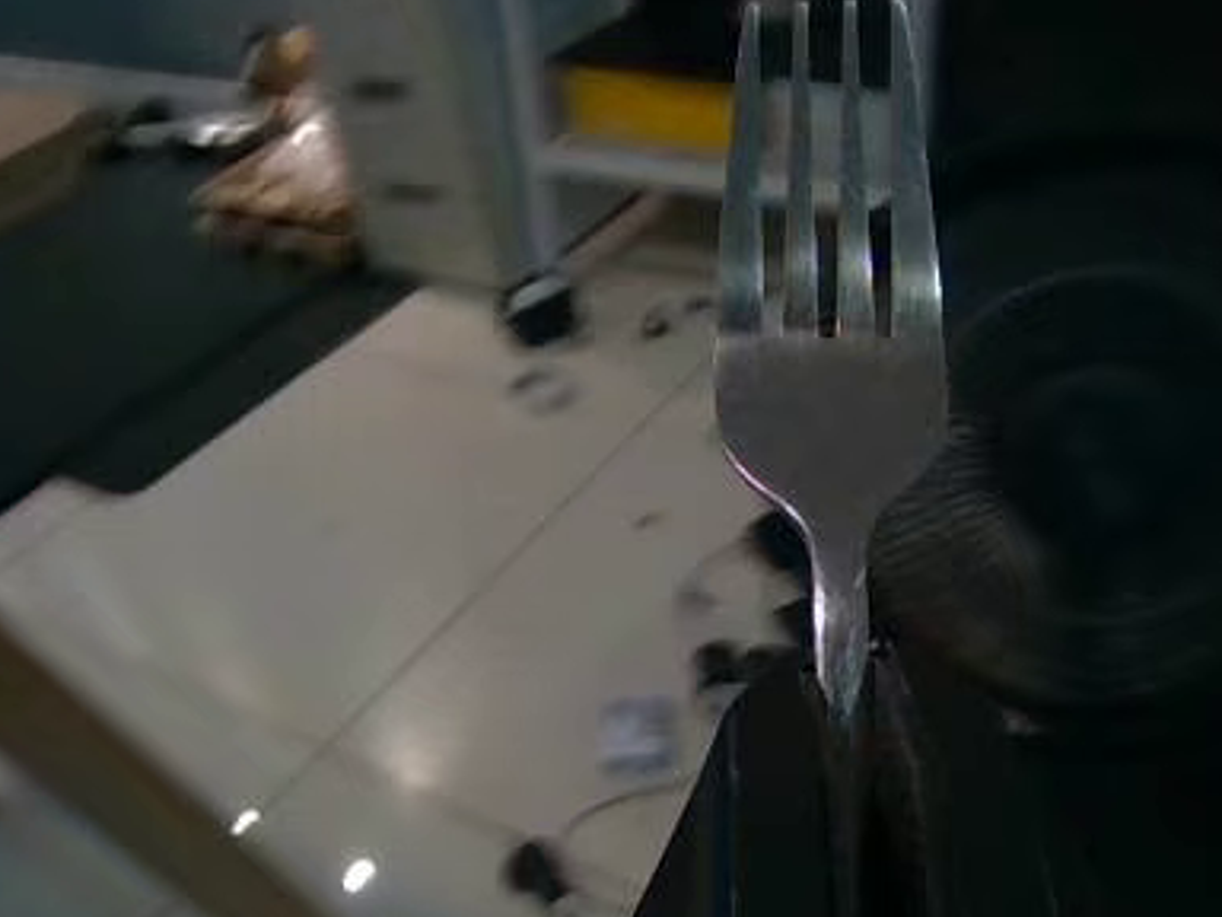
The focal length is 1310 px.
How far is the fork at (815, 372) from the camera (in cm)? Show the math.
Physical size ≈ 2.3 cm
Endpoints: (713, 379), (942, 365)
Size in pixels = √((942 − 713)² + (379 − 365)²) = 229 px
Depth = focal length × physical size / size in pixels = 1310 × 2.3 / 229 = 13.2 cm
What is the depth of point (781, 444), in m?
0.125
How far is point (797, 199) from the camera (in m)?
0.138
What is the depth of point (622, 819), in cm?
104.0
